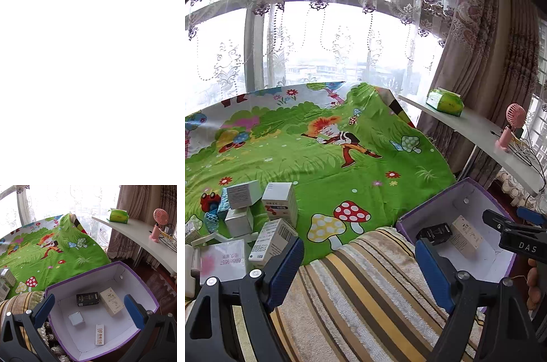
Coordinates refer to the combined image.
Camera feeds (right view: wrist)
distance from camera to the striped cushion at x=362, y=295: 5.1 in
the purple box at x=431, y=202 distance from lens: 13.9 in
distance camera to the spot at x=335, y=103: 23.1 in
